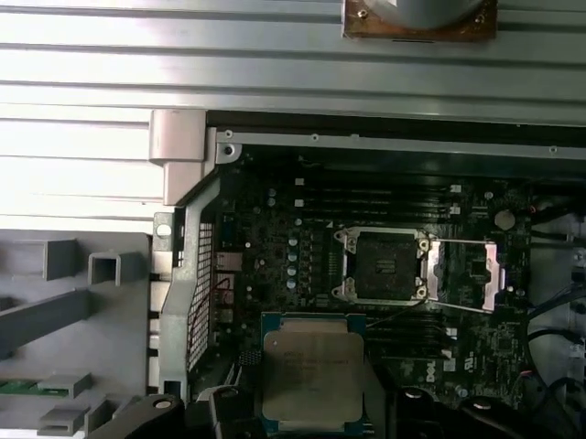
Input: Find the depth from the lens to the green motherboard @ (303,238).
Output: 0.356 m from the camera.
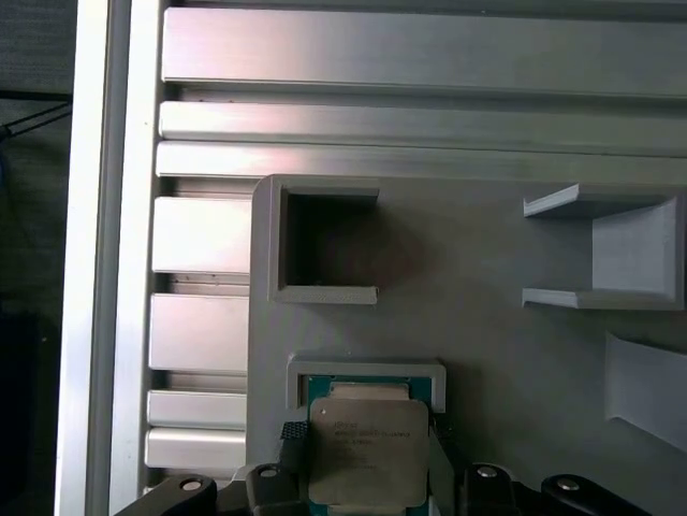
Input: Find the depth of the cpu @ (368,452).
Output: 0.148 m from the camera.
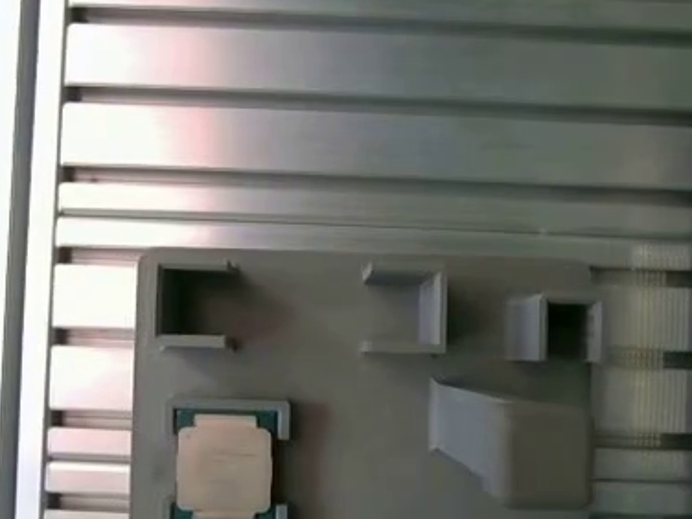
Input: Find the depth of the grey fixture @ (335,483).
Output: 0.339 m from the camera.
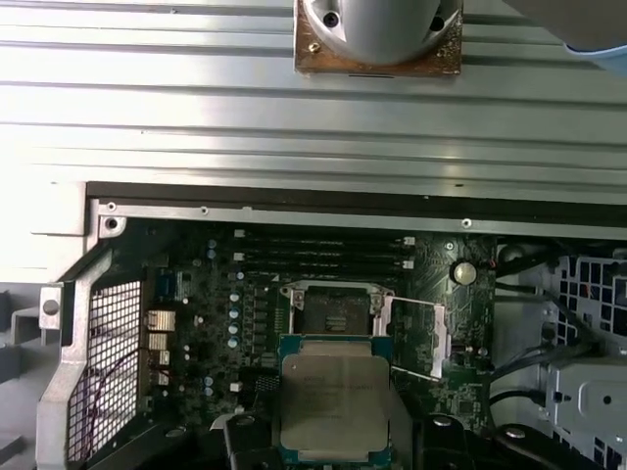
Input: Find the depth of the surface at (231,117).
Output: 0.377 m from the camera.
